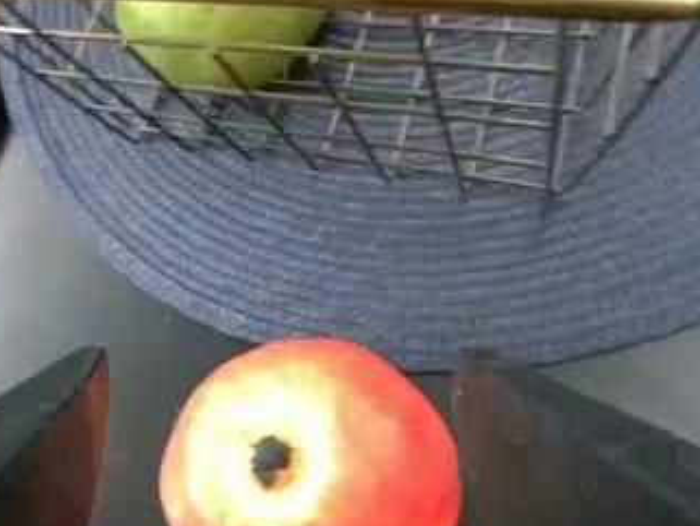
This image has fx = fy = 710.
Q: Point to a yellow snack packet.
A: Not found
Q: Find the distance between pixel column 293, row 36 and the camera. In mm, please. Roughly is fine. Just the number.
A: 238
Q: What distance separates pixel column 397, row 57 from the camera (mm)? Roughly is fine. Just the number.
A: 168
